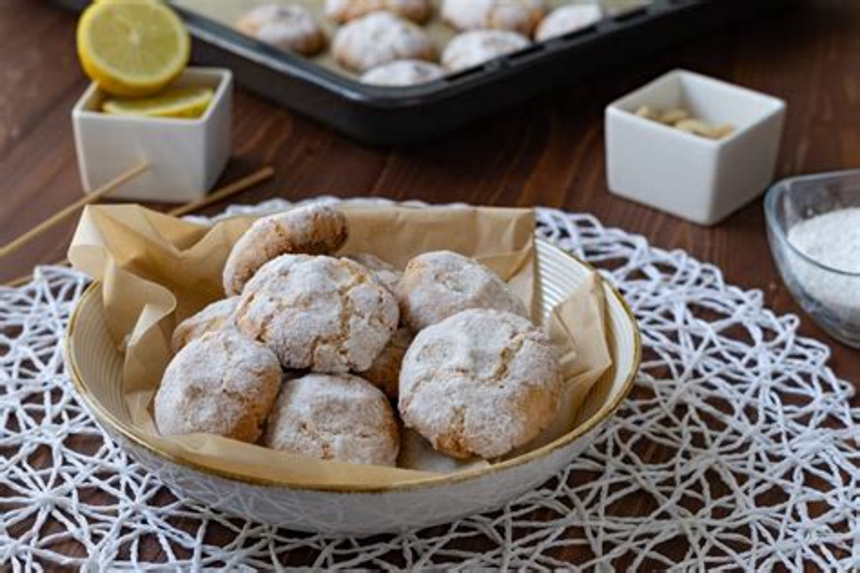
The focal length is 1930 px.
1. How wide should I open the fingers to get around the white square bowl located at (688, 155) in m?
0.069
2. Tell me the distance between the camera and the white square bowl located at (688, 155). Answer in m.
0.858
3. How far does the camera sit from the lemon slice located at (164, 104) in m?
0.894
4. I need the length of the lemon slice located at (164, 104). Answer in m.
0.051
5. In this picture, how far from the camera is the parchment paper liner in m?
0.734
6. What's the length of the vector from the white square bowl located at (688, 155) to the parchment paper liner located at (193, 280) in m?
0.247
